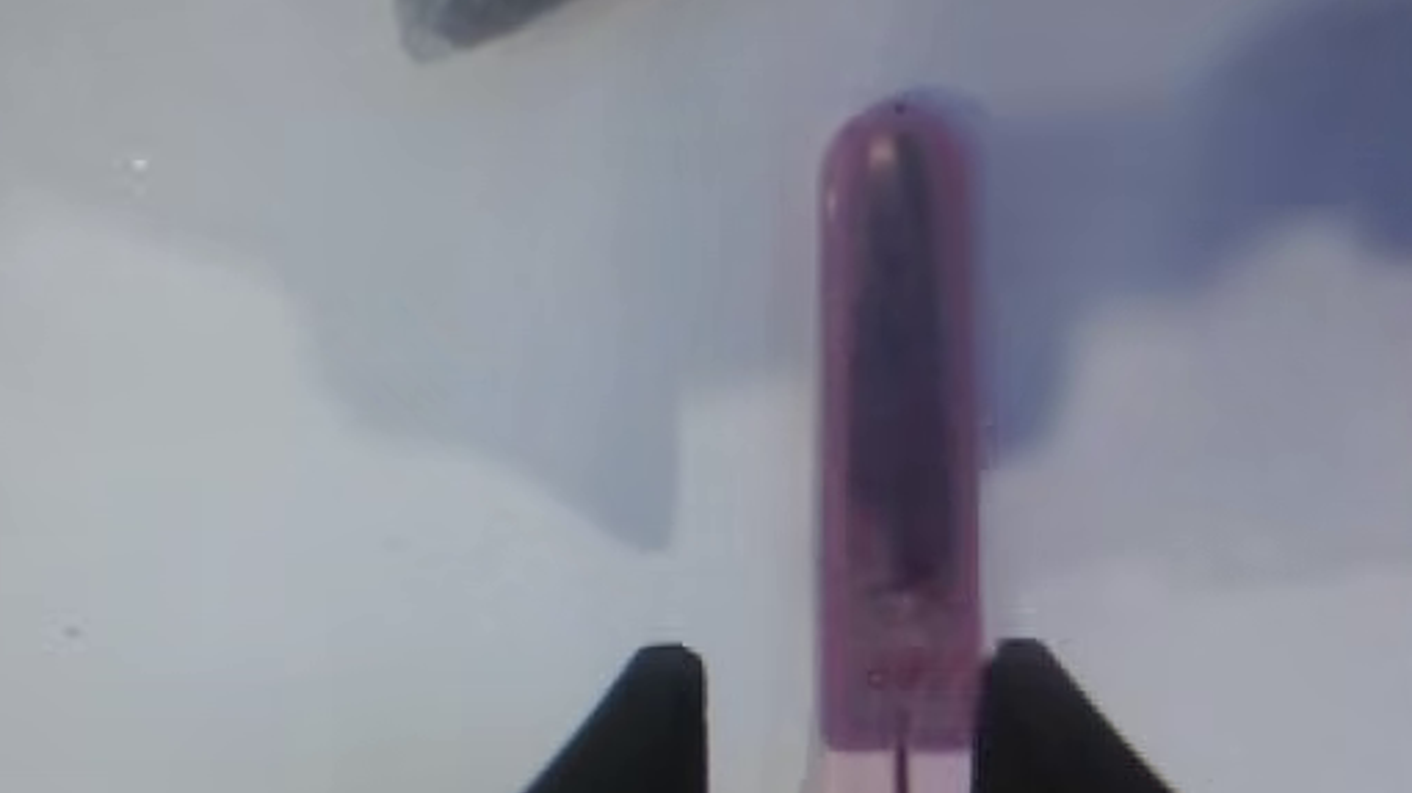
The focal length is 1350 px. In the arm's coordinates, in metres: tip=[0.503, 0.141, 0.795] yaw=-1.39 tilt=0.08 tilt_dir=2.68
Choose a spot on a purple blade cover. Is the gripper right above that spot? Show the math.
Purple blade cover: pixel (899, 537)
Going straight down, the gripper lands at: (851, 568)
Offset right in the image ~ 0.005 m
Offset up in the image ~ 0.004 m
Image right, in the arm's axes = (cos(yaw), sin(yaw)) = (cos(-1.39), sin(-1.39)) = (0.180, -0.984)
Image up, in the arm's axes = (-sin(yaw), cos(yaw)) = (0.984, 0.180)
Move = offset right * image right + offset up * image up = 0.005 * (0.180, -0.984) + 0.004 * (0.984, 0.180) = (0.005, -0.004) m
New position = tip + move = (0.503, 0.141) + (0.005, -0.004) = (0.508, 0.137) m
Length of the move = sqrt(0.005**2 + (-0.004)**2) = 0.006 m
Lined up (within 0.02 m)? 0.006 < 0.02, so yes
